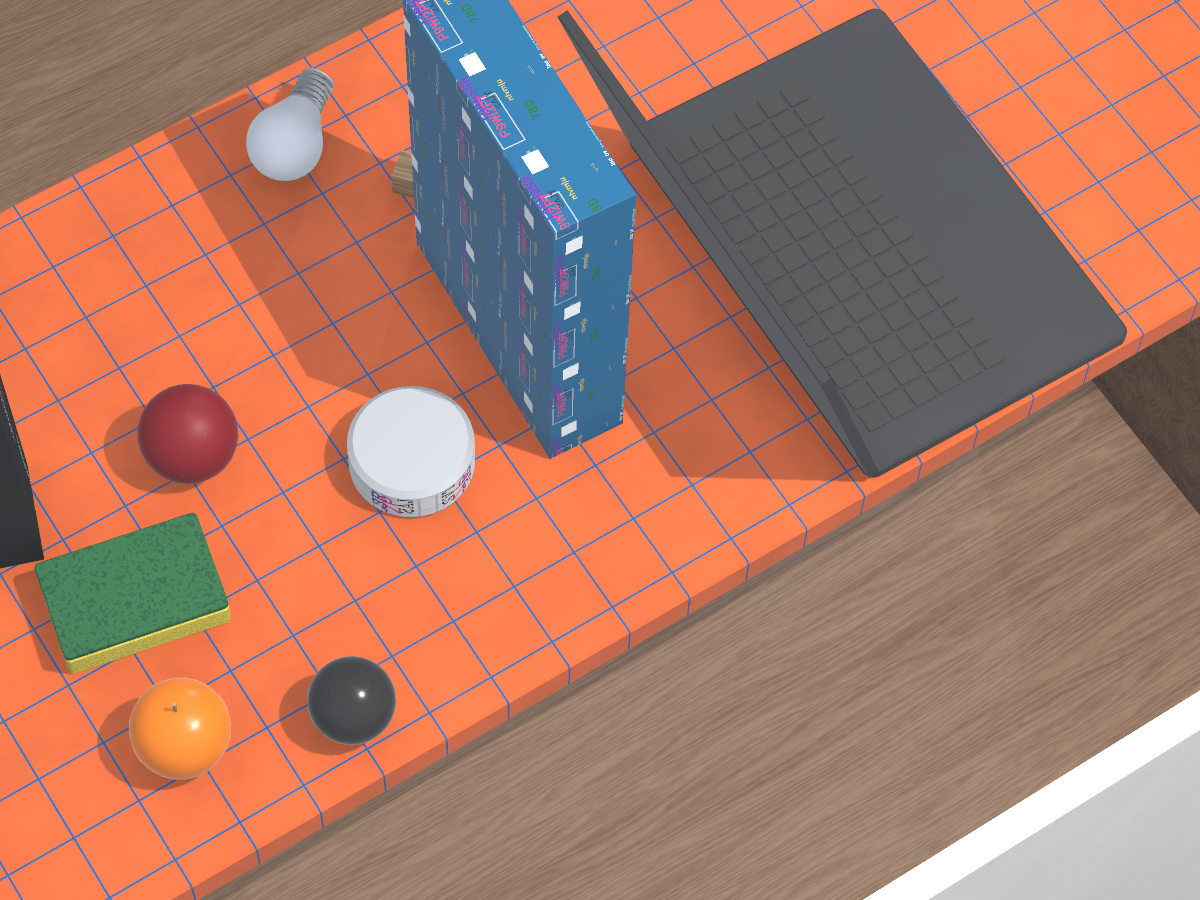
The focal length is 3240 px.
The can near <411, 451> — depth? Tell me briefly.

7.1 feet from the camera.

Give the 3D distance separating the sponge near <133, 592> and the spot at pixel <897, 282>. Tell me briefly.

It comes to 1.9 feet.

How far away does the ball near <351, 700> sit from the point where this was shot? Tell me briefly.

Looks like 6.7 feet.

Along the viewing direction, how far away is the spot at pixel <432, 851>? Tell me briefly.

Maybe 9.3 feet.

